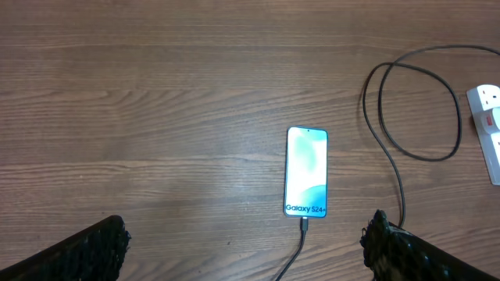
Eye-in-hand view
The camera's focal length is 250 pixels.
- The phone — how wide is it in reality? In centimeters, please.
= 7.4
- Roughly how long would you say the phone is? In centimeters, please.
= 15.8
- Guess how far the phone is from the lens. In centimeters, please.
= 44.8
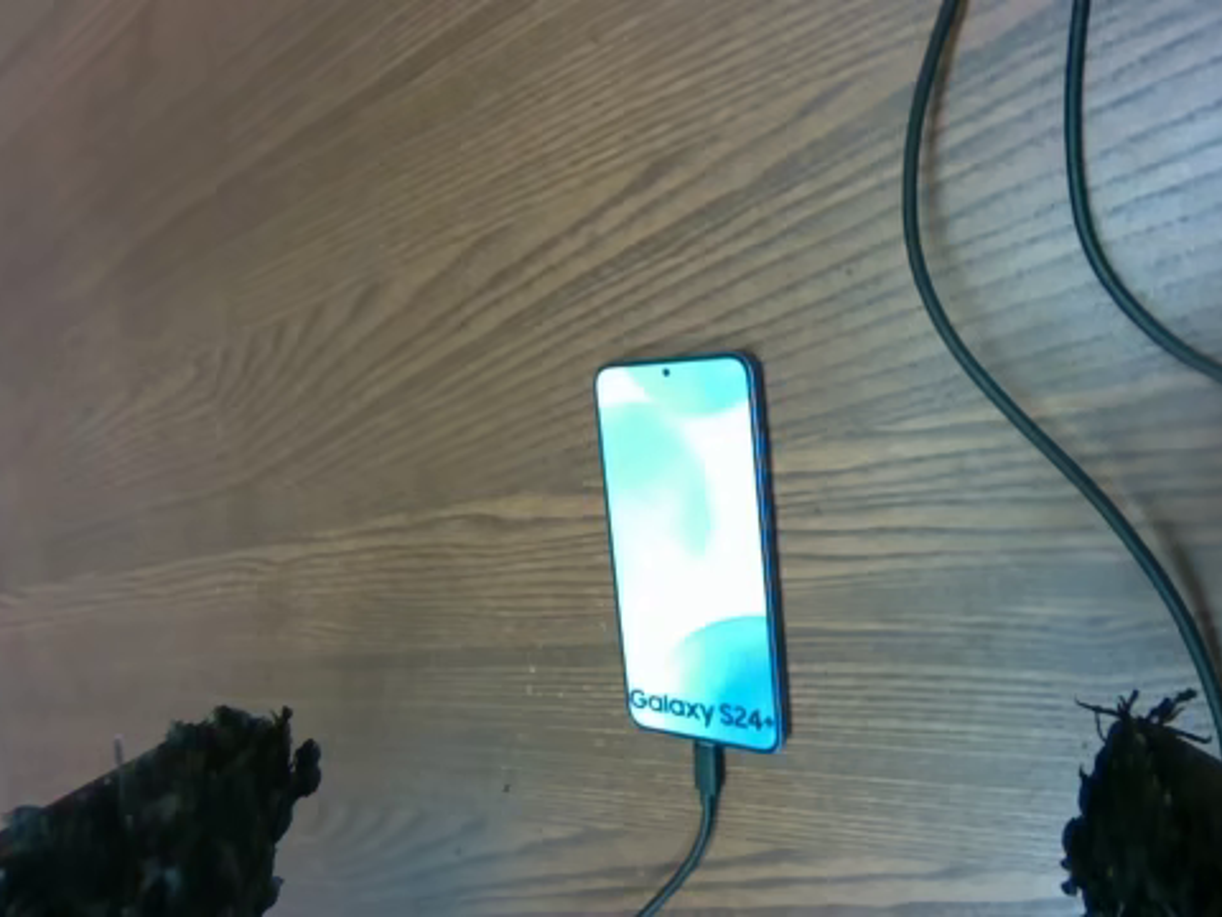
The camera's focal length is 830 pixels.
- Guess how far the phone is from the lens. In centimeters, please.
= 32.6
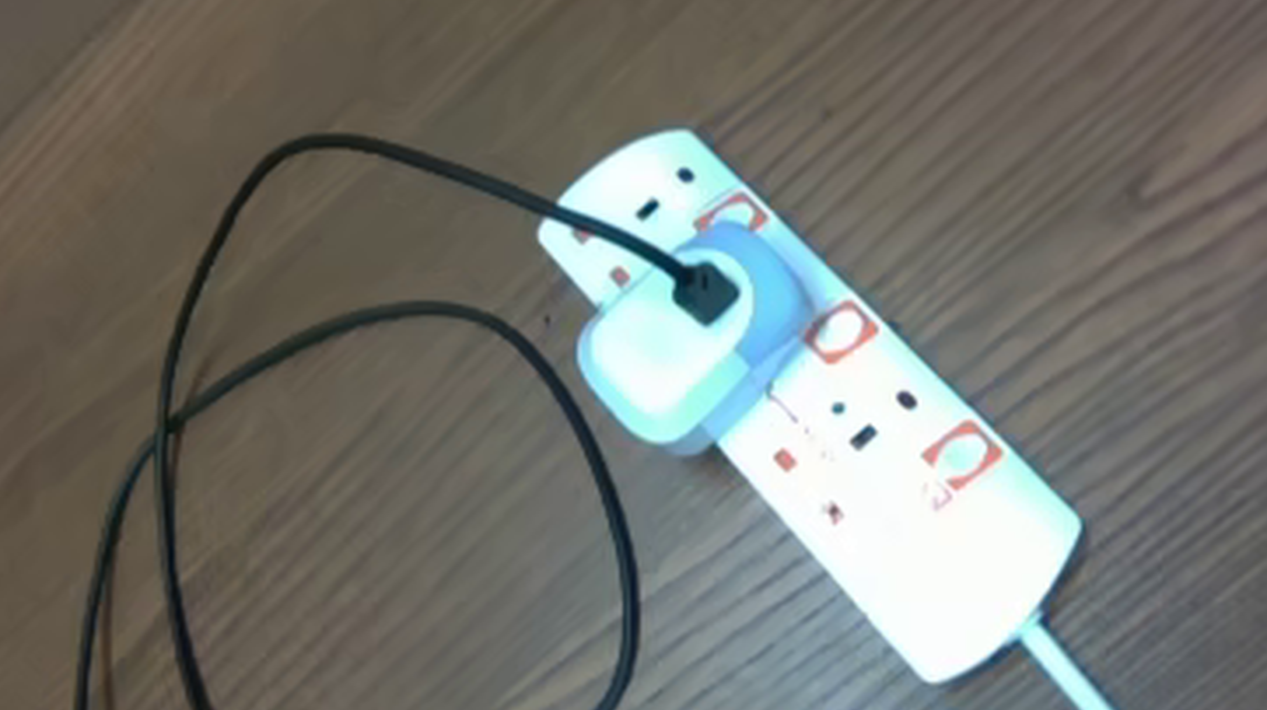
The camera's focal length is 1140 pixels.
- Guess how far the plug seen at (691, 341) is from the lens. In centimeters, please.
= 33.8
